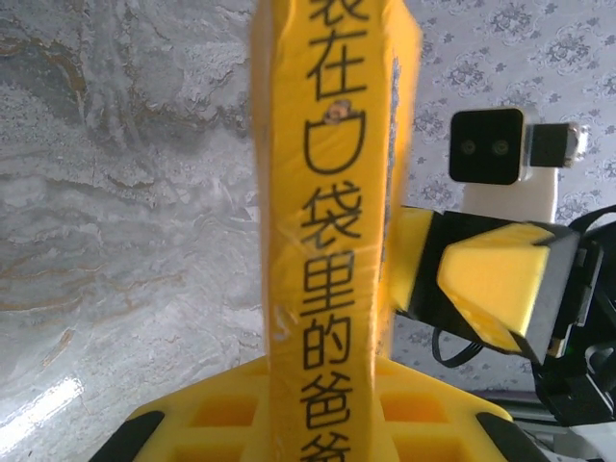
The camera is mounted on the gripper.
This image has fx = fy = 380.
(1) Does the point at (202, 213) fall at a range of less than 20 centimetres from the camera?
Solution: Nope.
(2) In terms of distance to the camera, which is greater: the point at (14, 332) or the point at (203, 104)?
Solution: The point at (203, 104).
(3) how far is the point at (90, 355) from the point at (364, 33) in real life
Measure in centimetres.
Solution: 26.2 centimetres.
